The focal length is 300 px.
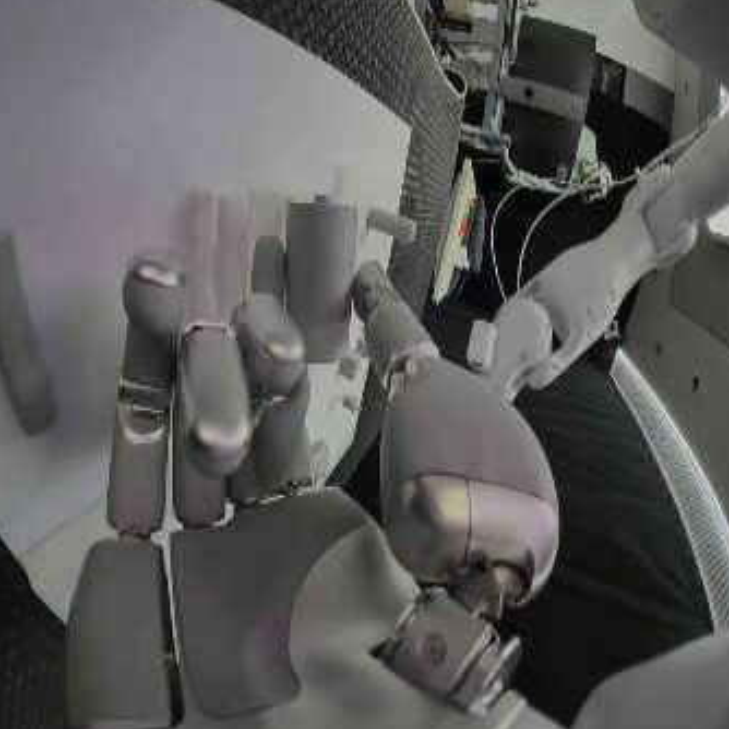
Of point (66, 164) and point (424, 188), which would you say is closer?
point (66, 164)

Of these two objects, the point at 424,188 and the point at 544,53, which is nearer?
the point at 424,188

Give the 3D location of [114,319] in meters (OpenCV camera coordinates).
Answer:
(-0.092, -0.011, 0.082)

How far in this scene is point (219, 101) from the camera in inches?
3.51

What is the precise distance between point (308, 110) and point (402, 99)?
6.56 inches

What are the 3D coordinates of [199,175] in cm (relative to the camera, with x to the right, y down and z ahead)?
(-6.5, -6.1, 9.5)

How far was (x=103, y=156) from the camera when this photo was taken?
0.058m

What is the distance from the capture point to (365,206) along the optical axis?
236mm

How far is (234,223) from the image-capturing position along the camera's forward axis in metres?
0.121

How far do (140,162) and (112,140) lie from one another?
0.013 metres

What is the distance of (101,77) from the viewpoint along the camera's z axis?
0.047 m

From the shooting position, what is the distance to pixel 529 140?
953mm

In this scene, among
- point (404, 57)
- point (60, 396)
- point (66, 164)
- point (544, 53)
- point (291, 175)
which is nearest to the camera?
point (66, 164)

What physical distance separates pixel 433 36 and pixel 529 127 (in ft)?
1.557

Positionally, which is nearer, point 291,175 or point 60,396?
point 60,396

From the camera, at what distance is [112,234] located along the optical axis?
0.233 ft

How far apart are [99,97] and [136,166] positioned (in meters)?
0.024

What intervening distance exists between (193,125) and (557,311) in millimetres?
455

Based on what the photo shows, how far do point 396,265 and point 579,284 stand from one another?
10.51 inches

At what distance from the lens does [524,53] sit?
80.2 cm

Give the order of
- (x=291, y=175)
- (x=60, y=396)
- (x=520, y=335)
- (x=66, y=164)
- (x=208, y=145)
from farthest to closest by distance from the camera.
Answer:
(x=520, y=335) → (x=291, y=175) → (x=208, y=145) → (x=60, y=396) → (x=66, y=164)

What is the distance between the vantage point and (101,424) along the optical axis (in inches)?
3.48

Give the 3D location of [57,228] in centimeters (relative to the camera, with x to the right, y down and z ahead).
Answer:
(-9.3, -3.1, 5.3)
